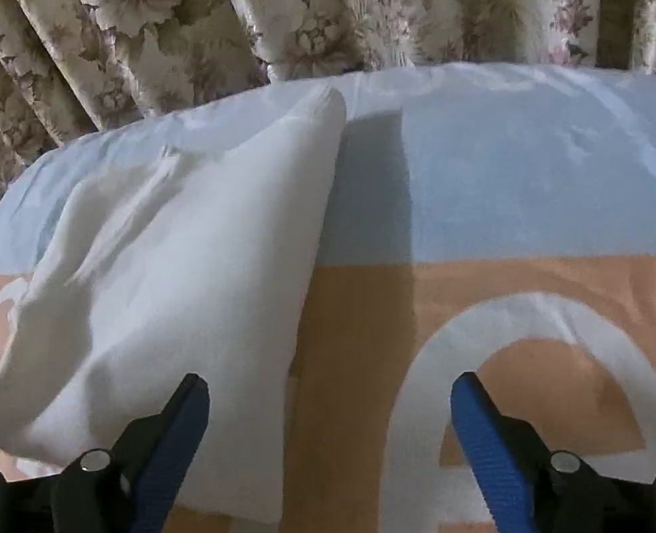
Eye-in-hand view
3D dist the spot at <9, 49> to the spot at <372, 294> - 78.3 cm.
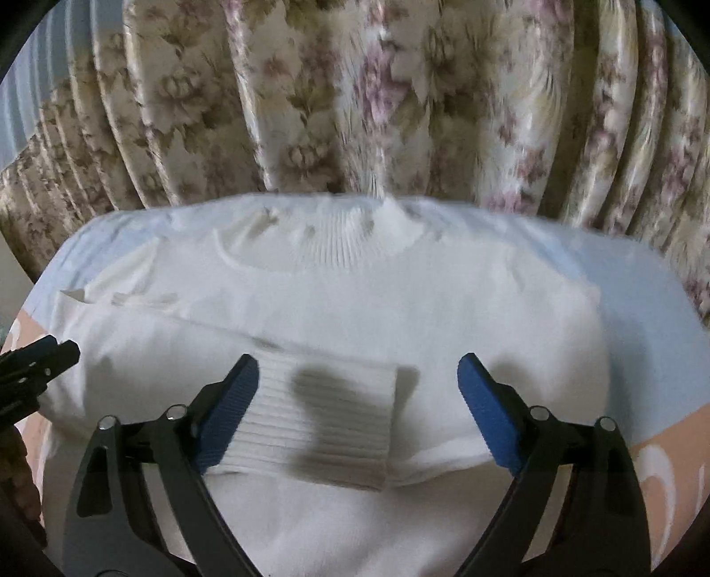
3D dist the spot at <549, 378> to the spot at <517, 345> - 3.1 cm.
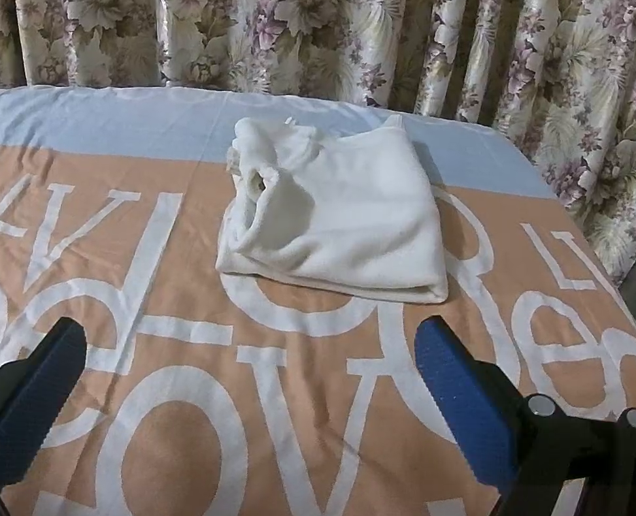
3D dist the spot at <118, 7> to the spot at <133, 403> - 85.3 cm.
